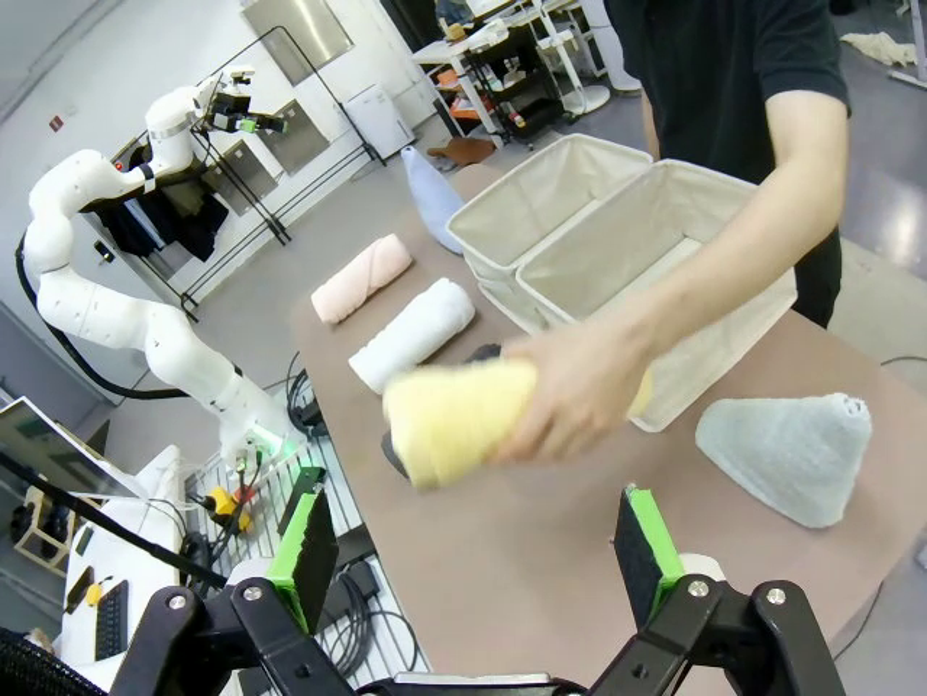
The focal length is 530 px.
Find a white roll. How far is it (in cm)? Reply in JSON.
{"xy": [439, 312], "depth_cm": 79.9}
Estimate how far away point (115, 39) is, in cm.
284.3
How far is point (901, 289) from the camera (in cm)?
134.4
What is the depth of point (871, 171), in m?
1.692
